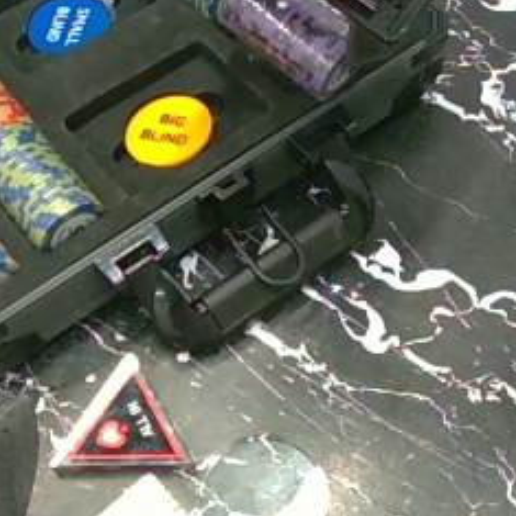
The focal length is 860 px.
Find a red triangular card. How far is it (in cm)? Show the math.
Location: (126, 431)
Endpoints: (54, 466), (161, 407)
Size in pixels = sqrt((161 - 54)^2 + (466 - 407)^2) = 122 px
Actual size ≈ 5.9 cm
Distance = focal length * actual size / size in pixels = 860 * 5.9 / 122 = 41.6 cm
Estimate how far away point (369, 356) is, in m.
0.45
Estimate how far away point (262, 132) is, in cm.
45.0
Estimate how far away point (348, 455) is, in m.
0.43
